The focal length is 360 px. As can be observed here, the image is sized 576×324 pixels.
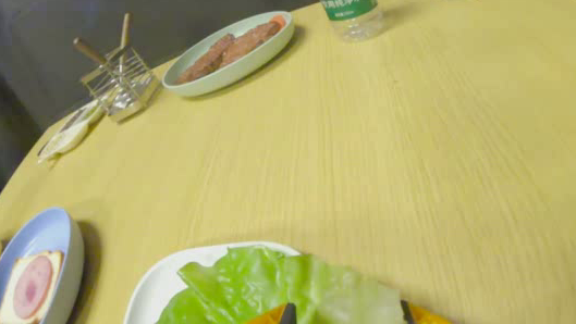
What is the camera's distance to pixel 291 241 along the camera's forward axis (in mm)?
227

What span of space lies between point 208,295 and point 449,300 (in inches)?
4.87

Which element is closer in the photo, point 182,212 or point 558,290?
point 558,290

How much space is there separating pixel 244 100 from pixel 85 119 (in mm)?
453

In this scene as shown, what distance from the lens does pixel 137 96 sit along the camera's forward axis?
544mm

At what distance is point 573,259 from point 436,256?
0.248ft

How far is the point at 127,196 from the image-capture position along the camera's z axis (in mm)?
370

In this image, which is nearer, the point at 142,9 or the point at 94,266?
the point at 94,266

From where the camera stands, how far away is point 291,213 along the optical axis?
0.807 ft

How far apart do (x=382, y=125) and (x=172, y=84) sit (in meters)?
0.37

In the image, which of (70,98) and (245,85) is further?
(70,98)

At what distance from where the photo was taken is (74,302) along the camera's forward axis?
0.845 feet

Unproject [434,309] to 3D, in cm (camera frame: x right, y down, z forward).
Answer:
(6.9, 8.4, 15.1)

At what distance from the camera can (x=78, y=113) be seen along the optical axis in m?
0.71

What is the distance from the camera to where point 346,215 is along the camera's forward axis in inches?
8.75

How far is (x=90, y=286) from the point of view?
28.5 cm

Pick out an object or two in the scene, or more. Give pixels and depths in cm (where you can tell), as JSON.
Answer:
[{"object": "blue plate", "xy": [65, 246]}, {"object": "white tray", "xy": [149, 300], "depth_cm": 21.7}, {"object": "leafy greens", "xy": [245, 287]}, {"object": "small white dish", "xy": [69, 131], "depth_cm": 64.5}, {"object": "wire holder", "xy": [120, 83]}, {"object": "pale green oval plate", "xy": [201, 83], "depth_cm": 45.2}]

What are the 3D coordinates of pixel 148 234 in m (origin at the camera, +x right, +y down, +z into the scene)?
(-0.129, 0.073, 0.302)
